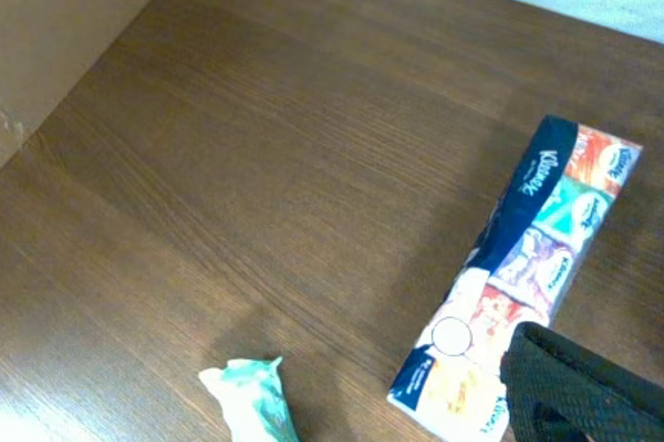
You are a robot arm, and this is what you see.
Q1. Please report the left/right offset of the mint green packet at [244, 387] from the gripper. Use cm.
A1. My estimate is 1.5 centimetres left.

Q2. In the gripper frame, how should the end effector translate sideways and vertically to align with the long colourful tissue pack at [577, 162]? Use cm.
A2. You'd move 24.4 centimetres right and 8.7 centimetres down.

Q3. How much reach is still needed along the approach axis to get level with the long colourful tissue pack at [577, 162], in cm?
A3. 28.0 centimetres ahead.

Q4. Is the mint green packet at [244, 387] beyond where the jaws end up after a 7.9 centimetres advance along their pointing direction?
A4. yes

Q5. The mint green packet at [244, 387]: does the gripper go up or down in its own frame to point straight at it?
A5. The gripper should go down.

